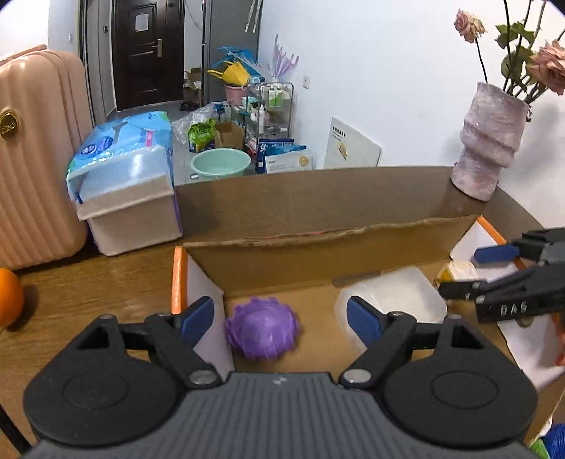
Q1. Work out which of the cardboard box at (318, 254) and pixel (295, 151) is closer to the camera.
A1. The cardboard box at (318, 254) is nearer.

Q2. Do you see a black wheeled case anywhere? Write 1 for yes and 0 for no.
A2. 0

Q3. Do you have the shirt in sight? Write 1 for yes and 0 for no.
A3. 0

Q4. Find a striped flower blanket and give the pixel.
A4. I can't spot any striped flower blanket.

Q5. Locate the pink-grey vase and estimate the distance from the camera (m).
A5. (489, 155), 0.37 metres

